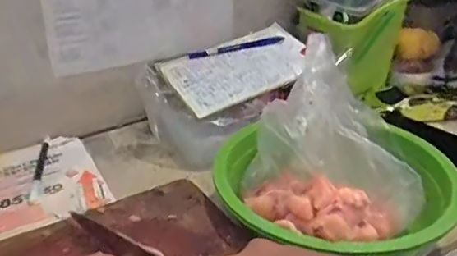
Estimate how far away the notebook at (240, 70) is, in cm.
68.2
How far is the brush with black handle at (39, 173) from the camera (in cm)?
61.1
